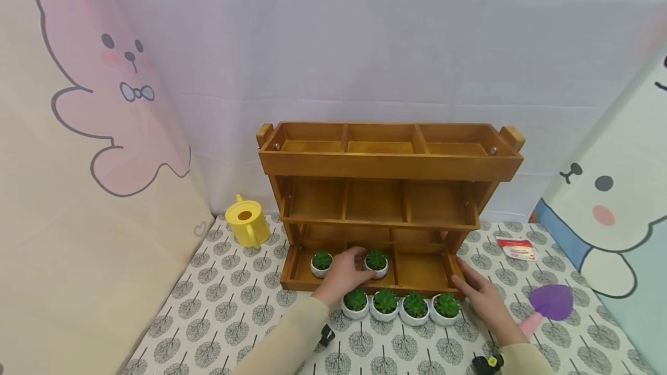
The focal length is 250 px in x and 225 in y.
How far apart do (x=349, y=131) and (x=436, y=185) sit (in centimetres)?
22.7

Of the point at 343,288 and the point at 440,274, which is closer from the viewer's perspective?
the point at 343,288

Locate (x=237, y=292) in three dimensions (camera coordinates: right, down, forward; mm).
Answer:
(-238, 283, 605)

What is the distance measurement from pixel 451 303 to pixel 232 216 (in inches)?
21.71

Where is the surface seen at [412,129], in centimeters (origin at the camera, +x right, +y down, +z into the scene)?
(14.8, -12.4, 47.8)

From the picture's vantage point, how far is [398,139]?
0.485 metres

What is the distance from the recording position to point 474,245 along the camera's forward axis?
67.6 centimetres

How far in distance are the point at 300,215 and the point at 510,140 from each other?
410mm

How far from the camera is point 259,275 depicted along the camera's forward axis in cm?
63.7

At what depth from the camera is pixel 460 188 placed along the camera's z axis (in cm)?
55.0

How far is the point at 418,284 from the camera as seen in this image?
56.5 centimetres

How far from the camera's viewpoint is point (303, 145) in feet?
1.617

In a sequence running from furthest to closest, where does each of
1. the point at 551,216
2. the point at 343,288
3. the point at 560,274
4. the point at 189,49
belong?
the point at 551,216, the point at 560,274, the point at 189,49, the point at 343,288

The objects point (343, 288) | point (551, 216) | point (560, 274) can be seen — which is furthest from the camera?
point (551, 216)

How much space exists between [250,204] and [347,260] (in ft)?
1.061

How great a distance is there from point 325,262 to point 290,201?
18.4 centimetres

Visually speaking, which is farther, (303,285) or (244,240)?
(244,240)

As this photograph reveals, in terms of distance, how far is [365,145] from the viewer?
0.480m

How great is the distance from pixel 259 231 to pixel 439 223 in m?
0.450

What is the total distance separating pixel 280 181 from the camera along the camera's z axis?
1.683ft

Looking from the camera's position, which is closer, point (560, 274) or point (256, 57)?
point (256, 57)

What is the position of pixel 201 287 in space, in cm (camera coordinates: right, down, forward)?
(-33.1, 27.6, 61.5)

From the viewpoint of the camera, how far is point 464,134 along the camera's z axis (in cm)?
46.7
